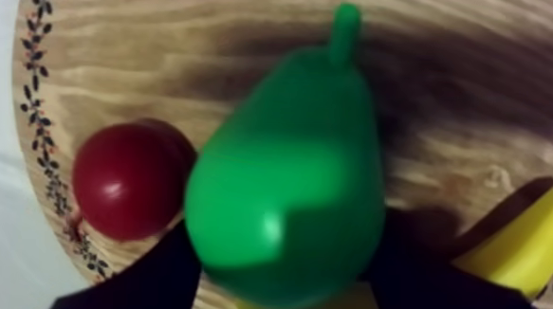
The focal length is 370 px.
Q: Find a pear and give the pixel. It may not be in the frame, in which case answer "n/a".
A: (284, 189)
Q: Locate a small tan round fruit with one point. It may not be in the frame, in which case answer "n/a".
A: n/a
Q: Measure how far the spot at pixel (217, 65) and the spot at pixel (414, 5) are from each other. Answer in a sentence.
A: The spot at pixel (217, 65) and the spot at pixel (414, 5) sit about 3.4 inches from each other.
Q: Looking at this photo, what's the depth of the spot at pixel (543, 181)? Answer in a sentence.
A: The estimated depth of the spot at pixel (543, 181) from the camera is 4.8 inches.
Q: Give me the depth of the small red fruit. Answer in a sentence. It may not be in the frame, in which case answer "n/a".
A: The small red fruit is at a depth of 5.6 inches.
